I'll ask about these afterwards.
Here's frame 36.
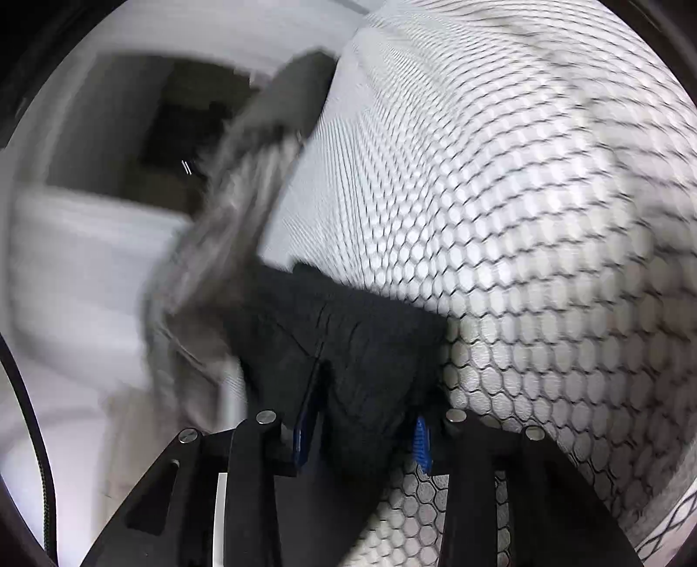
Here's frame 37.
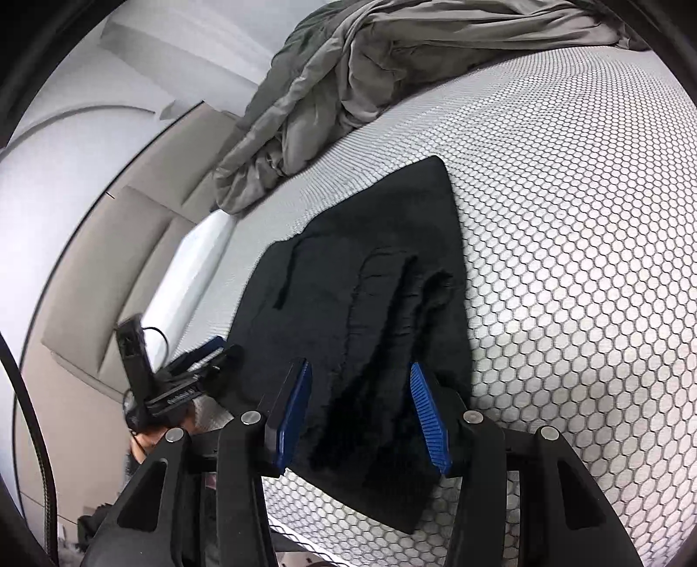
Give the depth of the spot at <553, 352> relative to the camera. 0.4 ft, roughly.
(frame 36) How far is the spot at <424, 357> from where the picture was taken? Maybe 0.3 ft.
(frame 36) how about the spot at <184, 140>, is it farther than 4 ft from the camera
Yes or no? Yes
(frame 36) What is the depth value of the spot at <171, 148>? Its depth is about 7.5 ft.
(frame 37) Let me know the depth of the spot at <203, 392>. 0.7 ft.
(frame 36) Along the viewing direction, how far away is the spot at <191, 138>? 7.7 ft from the camera.
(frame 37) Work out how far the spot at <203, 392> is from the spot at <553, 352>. roughly 1.0 ft
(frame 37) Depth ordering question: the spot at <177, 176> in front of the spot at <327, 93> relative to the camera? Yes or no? No
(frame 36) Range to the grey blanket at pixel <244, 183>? That's 1.8 ft.
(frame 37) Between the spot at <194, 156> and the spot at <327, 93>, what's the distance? Around 4.1 ft.
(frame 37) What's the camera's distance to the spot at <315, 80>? Somewhere near 1.4 ft.
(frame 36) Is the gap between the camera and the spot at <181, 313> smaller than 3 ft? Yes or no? Yes
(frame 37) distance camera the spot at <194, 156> I'd estimate 4.0 ft.
